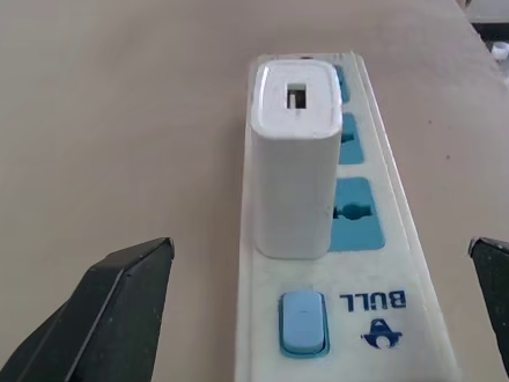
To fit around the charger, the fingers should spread 0.02 meters.
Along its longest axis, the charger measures 0.06 meters.
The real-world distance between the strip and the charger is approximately 0.05 meters.
